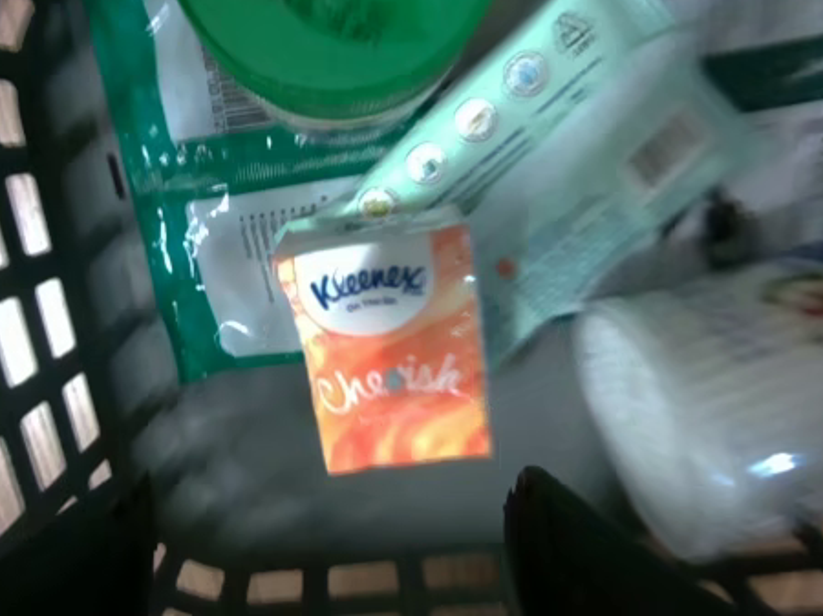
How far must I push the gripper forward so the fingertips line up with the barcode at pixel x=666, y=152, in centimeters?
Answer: approximately 10.8 centimeters
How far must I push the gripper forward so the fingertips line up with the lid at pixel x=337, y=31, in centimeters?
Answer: approximately 4.8 centimeters
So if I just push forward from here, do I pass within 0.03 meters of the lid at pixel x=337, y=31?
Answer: no
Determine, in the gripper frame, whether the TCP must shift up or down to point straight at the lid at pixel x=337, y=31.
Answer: up
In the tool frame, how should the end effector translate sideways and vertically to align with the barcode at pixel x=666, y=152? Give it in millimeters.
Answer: right by 103 millimeters, up by 30 millimeters
